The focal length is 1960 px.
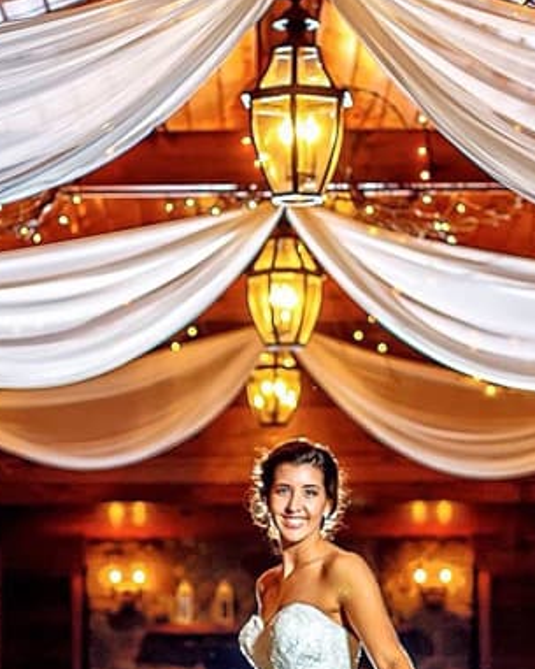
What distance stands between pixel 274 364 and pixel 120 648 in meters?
7.25

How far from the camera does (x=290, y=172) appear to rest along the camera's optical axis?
5490 millimetres

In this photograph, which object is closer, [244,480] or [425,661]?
[244,480]

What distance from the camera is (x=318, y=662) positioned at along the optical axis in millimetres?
4925

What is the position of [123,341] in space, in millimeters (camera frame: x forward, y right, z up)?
(6622, -484, -24)

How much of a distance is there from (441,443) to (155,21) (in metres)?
4.81

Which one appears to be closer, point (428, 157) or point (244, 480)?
point (428, 157)

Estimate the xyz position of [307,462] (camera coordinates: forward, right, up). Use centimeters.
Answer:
(511, 11, -33)

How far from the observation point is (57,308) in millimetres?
6457

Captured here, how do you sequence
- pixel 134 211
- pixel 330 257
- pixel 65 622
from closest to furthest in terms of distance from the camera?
pixel 330 257 → pixel 134 211 → pixel 65 622

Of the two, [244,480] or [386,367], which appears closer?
[386,367]

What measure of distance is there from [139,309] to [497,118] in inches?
93.7

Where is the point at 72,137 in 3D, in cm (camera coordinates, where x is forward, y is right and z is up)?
(442, -43, 44)

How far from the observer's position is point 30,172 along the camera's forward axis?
4.42 metres

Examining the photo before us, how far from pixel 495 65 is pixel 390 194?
152 inches

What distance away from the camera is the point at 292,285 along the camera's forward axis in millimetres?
7098

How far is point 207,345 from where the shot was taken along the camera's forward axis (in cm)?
877

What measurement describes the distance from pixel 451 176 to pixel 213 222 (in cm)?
176

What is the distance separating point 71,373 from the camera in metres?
6.69

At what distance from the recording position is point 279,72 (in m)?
5.57

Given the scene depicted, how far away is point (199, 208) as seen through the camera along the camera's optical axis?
9455 mm

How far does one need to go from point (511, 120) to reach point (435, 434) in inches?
181

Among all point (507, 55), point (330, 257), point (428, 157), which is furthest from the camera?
point (428, 157)
